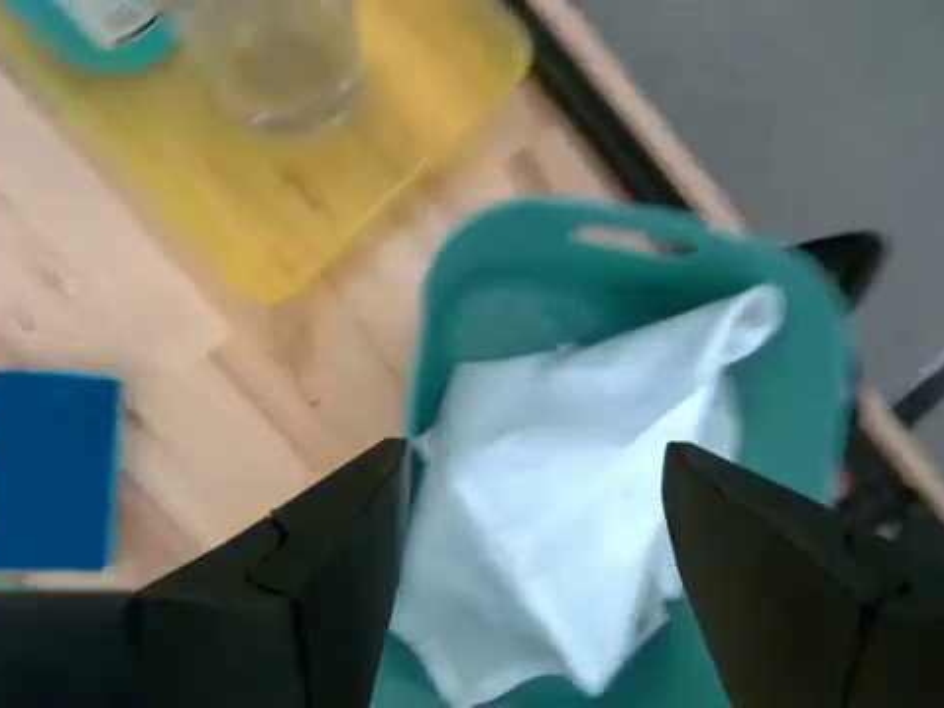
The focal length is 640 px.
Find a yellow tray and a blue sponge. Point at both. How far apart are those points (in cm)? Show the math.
Yellow tray: at (270, 203), depth ~ 35.9 cm
Blue sponge: at (52, 410), depth ~ 32.9 cm
Difference in the image plane ~ 15.4 cm
Depth difference = 35.9 - 32.9 = 3.0 cm
Distance = sqrt(difference in the image plane**2 + depth difference**2) = sqrt(15.4**2 + 3.0**2) = 15.7 cm
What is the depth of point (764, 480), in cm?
8.9
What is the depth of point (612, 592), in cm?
30.6
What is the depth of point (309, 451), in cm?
36.5
